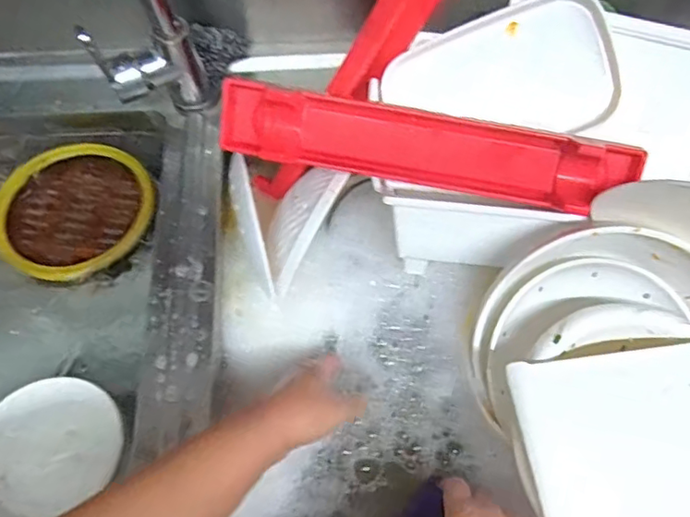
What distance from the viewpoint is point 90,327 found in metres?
0.597

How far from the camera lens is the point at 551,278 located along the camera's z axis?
55.5cm

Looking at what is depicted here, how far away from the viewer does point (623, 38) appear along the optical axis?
0.591 meters

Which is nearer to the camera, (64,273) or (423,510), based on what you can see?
(423,510)

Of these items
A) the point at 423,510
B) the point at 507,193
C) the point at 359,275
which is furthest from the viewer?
the point at 359,275

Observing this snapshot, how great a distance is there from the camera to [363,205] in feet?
2.164

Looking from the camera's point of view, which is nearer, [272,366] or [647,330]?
[647,330]

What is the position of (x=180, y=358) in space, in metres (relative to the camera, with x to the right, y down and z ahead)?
(-0.147, 0.090, 0.538)

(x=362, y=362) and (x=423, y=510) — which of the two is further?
(x=362, y=362)

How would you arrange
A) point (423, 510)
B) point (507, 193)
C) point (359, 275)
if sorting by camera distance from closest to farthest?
point (423, 510) < point (507, 193) < point (359, 275)

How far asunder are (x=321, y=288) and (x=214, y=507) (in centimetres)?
26.3

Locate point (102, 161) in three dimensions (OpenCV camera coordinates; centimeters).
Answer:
(-27.6, -11.2, 69.1)

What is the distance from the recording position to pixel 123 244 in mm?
638

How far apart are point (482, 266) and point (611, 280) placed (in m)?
0.128

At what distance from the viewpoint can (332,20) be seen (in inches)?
26.49

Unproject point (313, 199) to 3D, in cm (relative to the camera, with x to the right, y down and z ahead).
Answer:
(-3.1, -5.8, 58.4)

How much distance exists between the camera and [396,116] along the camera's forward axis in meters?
0.556

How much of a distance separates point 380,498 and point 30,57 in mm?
606

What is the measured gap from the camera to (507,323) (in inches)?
22.17

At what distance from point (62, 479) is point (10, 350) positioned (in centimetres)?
13.7

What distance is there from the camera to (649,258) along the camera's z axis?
54.4cm

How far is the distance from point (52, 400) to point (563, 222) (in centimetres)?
50.7

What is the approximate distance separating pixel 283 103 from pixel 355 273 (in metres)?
0.190
